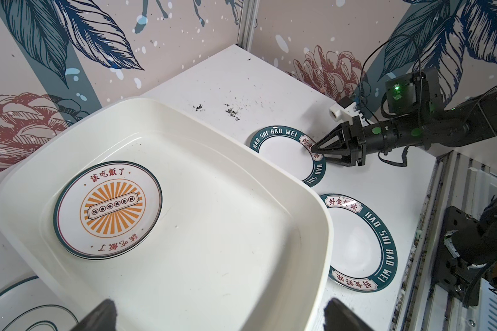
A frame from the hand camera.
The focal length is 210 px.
> Distance the end effector must still advance to draw level with the thin-rimmed plate at (364, 257)?
Around 23.9 cm to go.
> distance left right from fingers to the thin-rimmed plate at (364, 257)?
Close to 27.6 cm to the right.
